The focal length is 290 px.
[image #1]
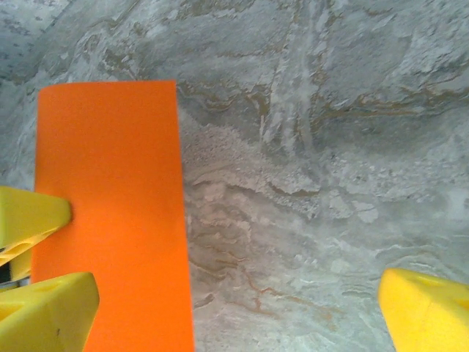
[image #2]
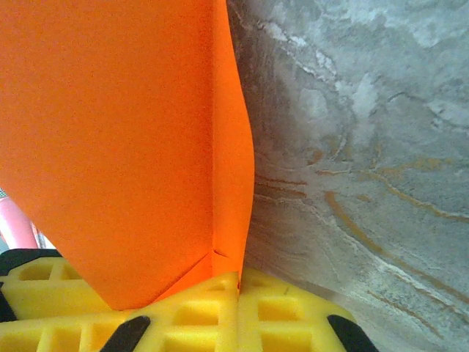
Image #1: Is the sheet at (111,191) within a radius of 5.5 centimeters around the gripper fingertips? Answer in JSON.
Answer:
{"value": false}
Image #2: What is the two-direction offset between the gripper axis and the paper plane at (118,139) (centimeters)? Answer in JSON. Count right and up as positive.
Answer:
{"right_cm": -3.1, "up_cm": 4.9}
